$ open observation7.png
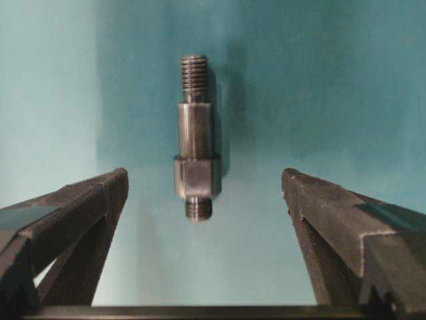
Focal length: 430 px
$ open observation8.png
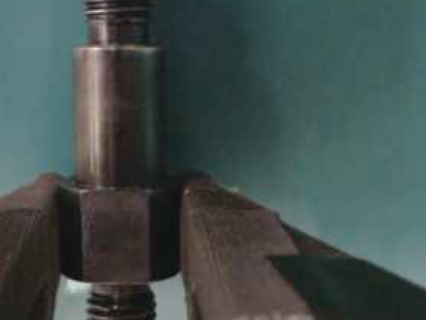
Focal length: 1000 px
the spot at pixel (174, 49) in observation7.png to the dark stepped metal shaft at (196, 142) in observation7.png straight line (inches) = 1.5
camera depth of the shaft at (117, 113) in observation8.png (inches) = 5.6
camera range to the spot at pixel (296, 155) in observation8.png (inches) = 6.9
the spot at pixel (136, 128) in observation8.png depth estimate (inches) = 5.7
